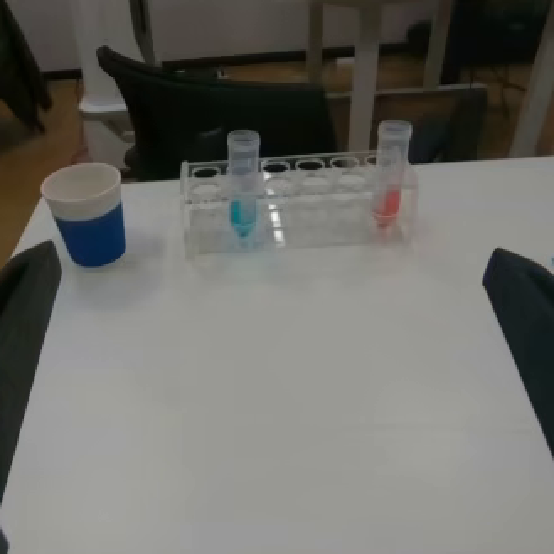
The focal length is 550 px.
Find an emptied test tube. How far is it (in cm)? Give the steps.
Location: (393, 133)
Edges: (387, 227), (395, 119)
Span in pixels = sqrt((395 - 387)^2 + (227 - 119)^2) = 108 px
True span ≈ 10.6 cm
Depth = focal length * true span / span in pixels = 550 * 10.6 / 108 = 54.0 cm
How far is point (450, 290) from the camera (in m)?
0.51
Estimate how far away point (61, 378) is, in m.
0.45
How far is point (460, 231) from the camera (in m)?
0.58
